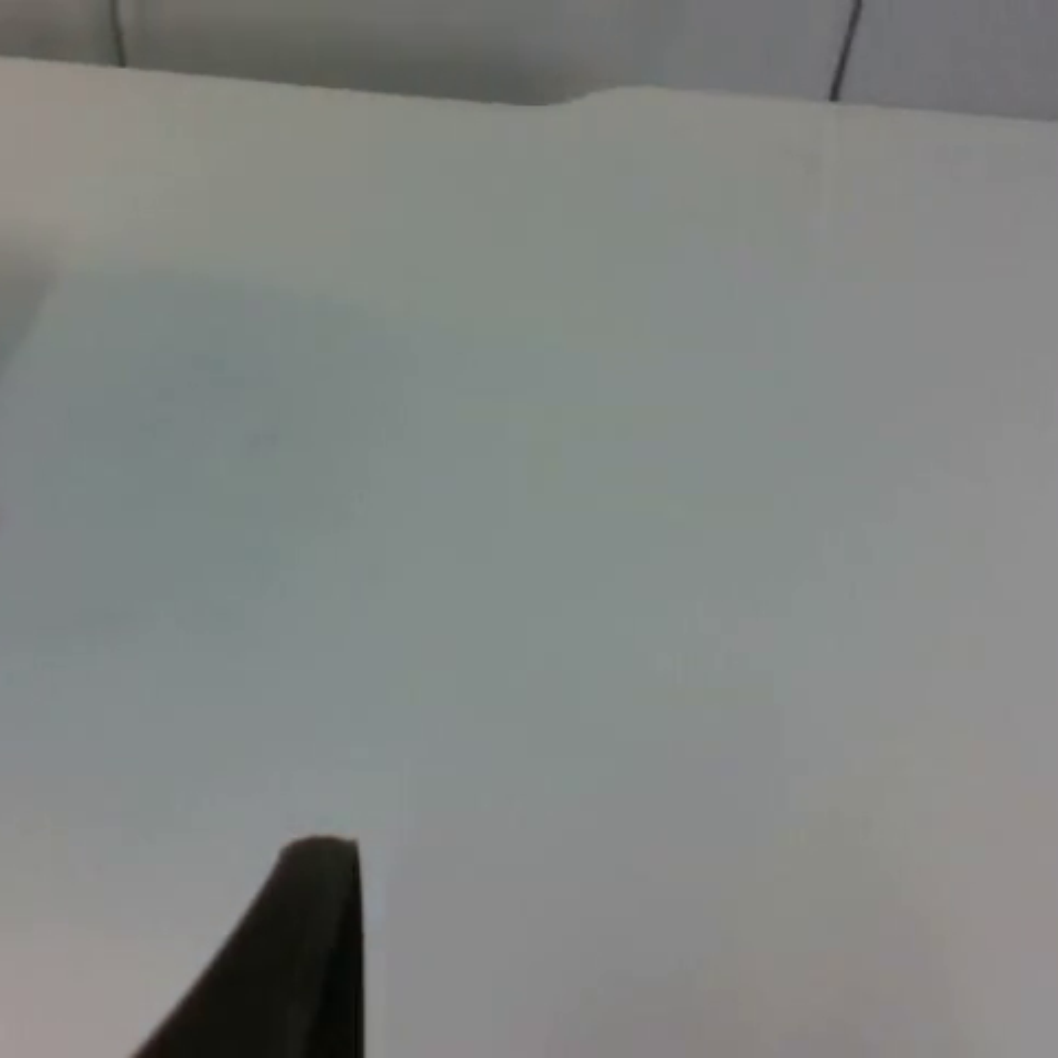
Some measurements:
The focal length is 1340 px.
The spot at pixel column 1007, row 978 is 0.0 cm above the table.
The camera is 39.2 cm above the table.
